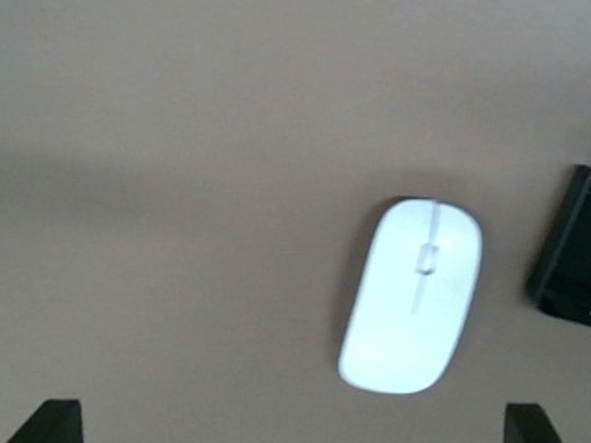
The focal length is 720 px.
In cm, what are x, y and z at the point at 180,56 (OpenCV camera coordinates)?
(-5.5, -7.9, 34.1)

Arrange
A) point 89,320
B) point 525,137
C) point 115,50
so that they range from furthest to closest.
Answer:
point 89,320 > point 525,137 > point 115,50

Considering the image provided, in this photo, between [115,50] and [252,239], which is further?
[252,239]

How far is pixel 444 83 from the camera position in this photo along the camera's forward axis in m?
0.351

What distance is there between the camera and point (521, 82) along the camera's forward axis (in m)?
0.352

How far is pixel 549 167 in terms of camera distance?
36.8 centimetres

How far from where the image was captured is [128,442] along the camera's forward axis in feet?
1.353

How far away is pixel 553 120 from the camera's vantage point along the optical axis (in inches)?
14.16

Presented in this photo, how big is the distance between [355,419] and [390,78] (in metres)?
0.195

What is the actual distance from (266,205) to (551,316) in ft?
0.544

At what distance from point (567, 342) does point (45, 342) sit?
0.287 m

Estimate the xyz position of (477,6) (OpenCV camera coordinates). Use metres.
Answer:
(0.089, -0.105, 0.338)

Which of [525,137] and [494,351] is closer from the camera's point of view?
[525,137]

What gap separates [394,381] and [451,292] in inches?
2.32

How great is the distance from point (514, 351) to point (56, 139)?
271 millimetres

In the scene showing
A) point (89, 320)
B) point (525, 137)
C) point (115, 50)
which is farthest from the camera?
point (89, 320)

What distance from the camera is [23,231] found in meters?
0.368

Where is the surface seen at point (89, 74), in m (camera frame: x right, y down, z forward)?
(-0.098, -0.070, 0.343)

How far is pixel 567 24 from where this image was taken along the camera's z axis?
0.343 meters

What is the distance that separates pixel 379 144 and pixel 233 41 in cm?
8.9

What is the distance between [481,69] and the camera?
1.144 ft

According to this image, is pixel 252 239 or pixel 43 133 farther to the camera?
pixel 252 239

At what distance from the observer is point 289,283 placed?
0.384 metres
